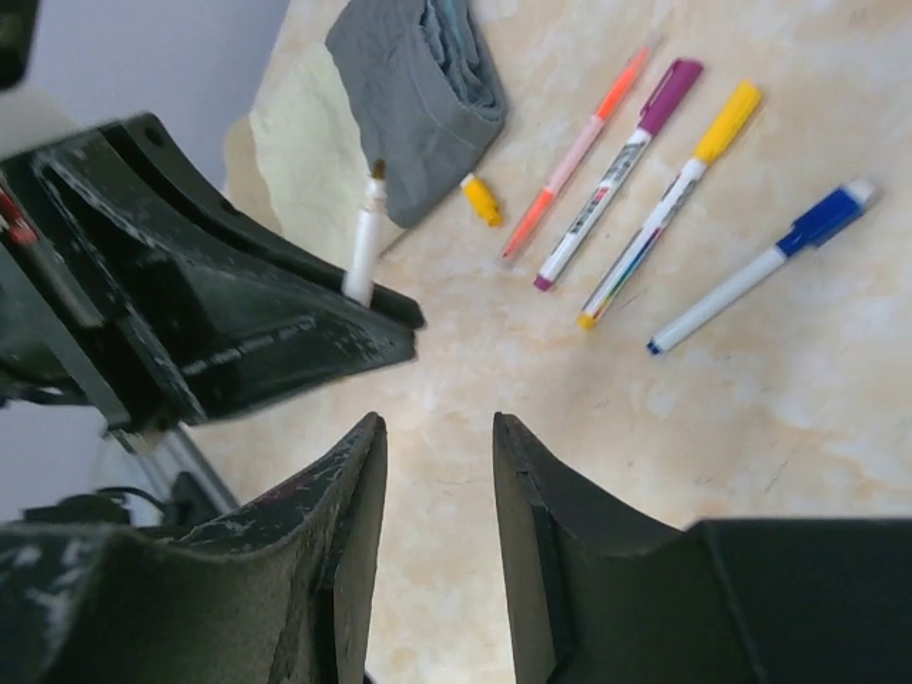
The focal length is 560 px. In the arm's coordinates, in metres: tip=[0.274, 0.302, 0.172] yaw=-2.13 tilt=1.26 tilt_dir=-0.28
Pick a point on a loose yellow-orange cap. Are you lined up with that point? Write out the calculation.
Loose yellow-orange cap: at (482, 201)
Where the gripper would land, going straight down: (663, 460)
Error right in the picture ~ -0.091 m
Error up in the picture ~ 0.165 m
Picture right, in the arm's axes = (cos(yaw), sin(yaw)) = (cos(-2.13), sin(-2.13)) = (-0.531, -0.848)
Picture up, in the arm's axes = (-sin(yaw), cos(yaw)) = (0.848, -0.531)
Move = error right * picture right + error up * picture up = -0.091 * (-0.531, -0.848) + 0.165 * (0.848, -0.531) = (0.188, -0.010) m
Target = tip + move = (0.274, 0.302) + (0.188, -0.010) = (0.462, 0.292) m
Length of the move = sqrt(0.188**2 + (-0.010)**2) = 0.188 m
Lined up (within 0.02 m)? 0.188 >= 0.02, so no
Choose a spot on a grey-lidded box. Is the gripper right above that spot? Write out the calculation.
Grey-lidded box: at (421, 86)
Where the gripper would land, going straight down: (663, 460)
Error right in the picture ~ -0.114 m
Error up in the picture ~ 0.242 m
Picture right, in the arm's axes = (cos(yaw), sin(yaw)) = (cos(-2.13), sin(-2.13)) = (-0.531, -0.848)
Picture up, in the arm's axes = (-sin(yaw), cos(yaw)) = (0.848, -0.531)
Move = error right * picture right + error up * picture up = -0.114 * (-0.531, -0.848) + 0.242 * (0.848, -0.531) = (0.266, -0.032) m
Target = tip + move = (0.274, 0.302) + (0.266, -0.032) = (0.540, 0.270) m
Length of the move = sqrt(0.266**2 + (-0.032)**2) = 0.268 m
Lined up (within 0.02 m)? 0.268 >= 0.02, so no
